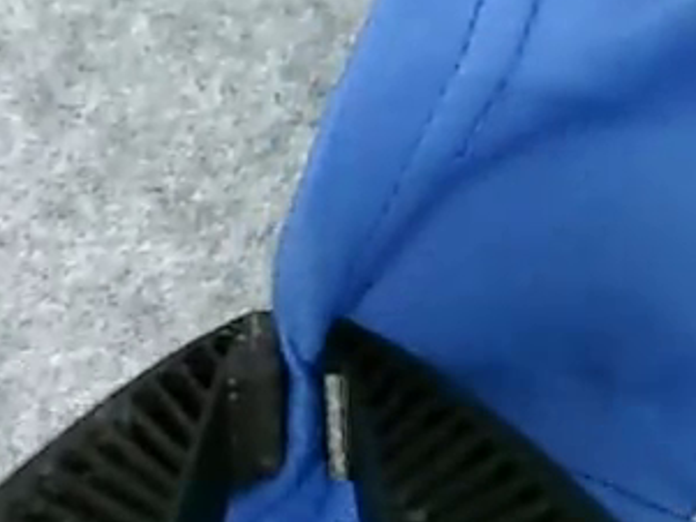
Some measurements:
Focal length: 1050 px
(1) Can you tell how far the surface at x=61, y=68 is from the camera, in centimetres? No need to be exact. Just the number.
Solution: 13
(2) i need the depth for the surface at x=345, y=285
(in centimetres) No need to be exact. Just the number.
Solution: 14
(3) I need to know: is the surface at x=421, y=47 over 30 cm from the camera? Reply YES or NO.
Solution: NO
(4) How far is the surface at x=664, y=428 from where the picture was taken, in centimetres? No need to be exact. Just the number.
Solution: 15
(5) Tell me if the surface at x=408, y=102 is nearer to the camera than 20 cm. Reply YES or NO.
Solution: YES
